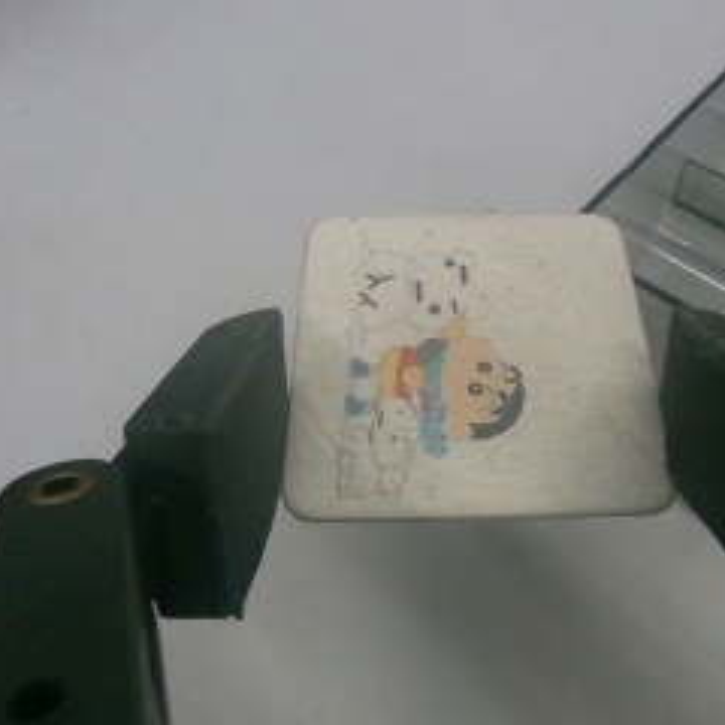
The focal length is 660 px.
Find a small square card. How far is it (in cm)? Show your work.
Location: (475, 409)
Opposite edges: (295, 370), (651, 363)
Apparent span = sqrt((651 - 295)^2 + (370 - 363)^2) = 356 px
Actual span ≈ 5.1 cm
Depth = focal length * actual span / apparent span = 660 * 5.1 / 356 = 9.5 cm
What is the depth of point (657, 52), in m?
0.242
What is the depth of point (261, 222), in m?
0.204
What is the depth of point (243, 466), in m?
0.075
